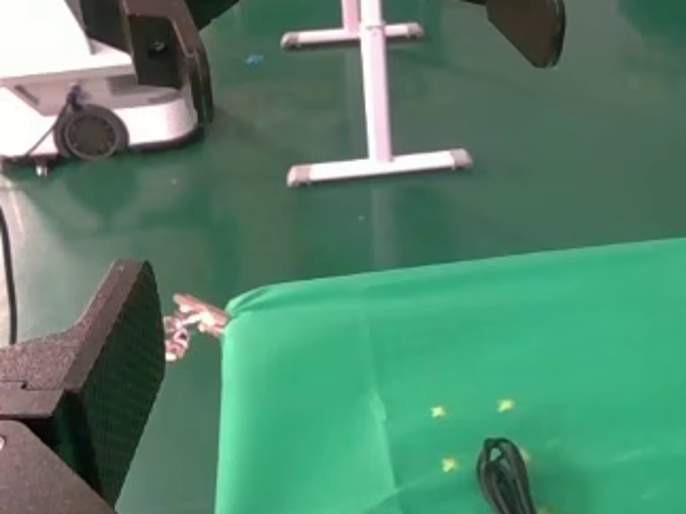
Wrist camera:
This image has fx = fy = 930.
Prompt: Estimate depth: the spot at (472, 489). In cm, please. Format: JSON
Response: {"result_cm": 76.2}

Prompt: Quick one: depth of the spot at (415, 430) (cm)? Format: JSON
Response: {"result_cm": 82.2}

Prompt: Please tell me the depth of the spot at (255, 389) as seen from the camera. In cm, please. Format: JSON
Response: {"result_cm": 88.6}

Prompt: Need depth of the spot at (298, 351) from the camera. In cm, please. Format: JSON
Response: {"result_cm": 92.3}

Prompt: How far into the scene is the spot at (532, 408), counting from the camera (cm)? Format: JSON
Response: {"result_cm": 83.2}

